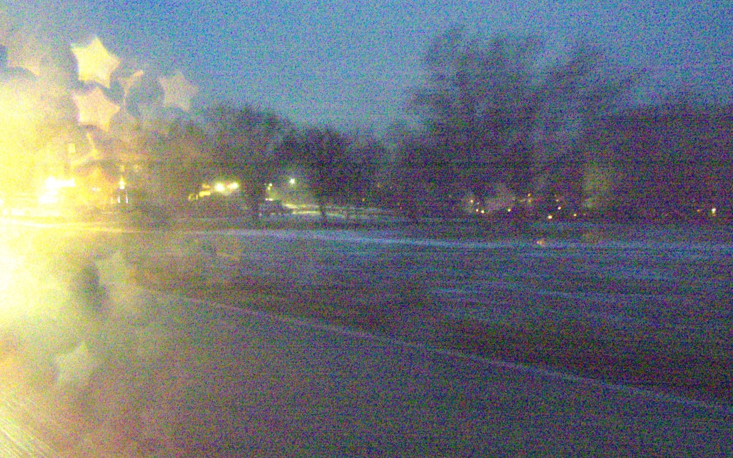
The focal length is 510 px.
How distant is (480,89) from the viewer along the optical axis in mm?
21675

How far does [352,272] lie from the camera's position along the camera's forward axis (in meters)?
10.1

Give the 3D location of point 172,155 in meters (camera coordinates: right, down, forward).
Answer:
(-15.11, -5.57, 38.52)

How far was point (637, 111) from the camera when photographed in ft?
67.9

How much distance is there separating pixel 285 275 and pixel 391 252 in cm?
546

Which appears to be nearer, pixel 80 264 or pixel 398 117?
pixel 80 264

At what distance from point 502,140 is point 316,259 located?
12875 millimetres

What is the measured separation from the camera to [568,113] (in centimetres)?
2116

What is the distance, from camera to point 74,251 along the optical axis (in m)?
16.3

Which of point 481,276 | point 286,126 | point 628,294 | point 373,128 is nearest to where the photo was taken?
point 628,294

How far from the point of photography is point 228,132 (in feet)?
111

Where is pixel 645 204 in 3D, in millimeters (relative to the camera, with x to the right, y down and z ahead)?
(33177, -2955, 63723)

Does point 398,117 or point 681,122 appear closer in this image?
point 398,117

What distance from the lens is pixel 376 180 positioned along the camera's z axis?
31728 mm

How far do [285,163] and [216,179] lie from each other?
598cm

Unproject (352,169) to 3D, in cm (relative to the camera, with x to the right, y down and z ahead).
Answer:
(-94, -357, 3146)

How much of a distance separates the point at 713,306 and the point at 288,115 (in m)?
35.4

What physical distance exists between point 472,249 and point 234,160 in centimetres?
2350

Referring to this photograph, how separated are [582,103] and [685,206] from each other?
50144 millimetres

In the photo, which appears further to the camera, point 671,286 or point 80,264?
point 80,264

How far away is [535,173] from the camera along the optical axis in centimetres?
2254

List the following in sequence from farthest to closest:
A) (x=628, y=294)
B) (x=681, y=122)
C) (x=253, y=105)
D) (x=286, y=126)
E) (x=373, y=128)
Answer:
(x=681, y=122), (x=286, y=126), (x=253, y=105), (x=373, y=128), (x=628, y=294)

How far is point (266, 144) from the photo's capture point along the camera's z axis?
3595cm
